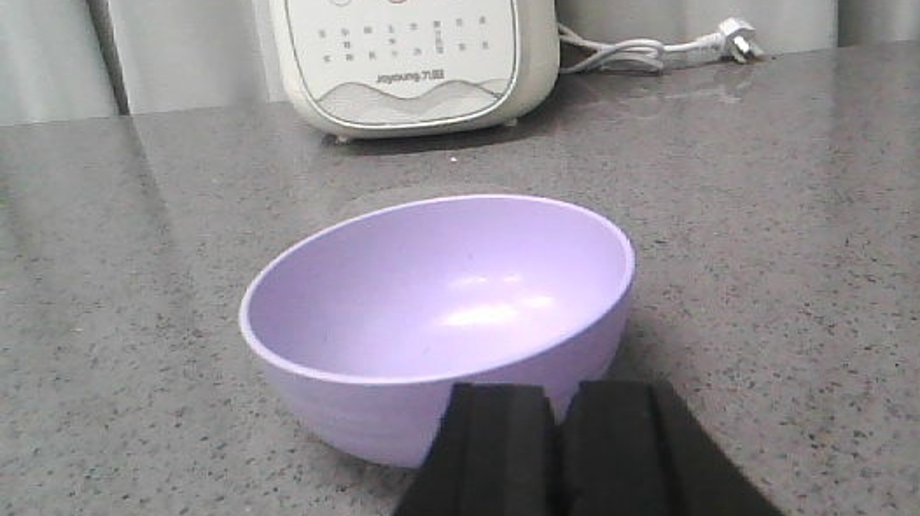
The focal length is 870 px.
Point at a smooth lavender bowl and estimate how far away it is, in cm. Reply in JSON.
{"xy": [403, 303], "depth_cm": 34.5}
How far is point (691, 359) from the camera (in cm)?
34.1
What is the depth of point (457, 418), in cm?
10.2
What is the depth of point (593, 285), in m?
0.33
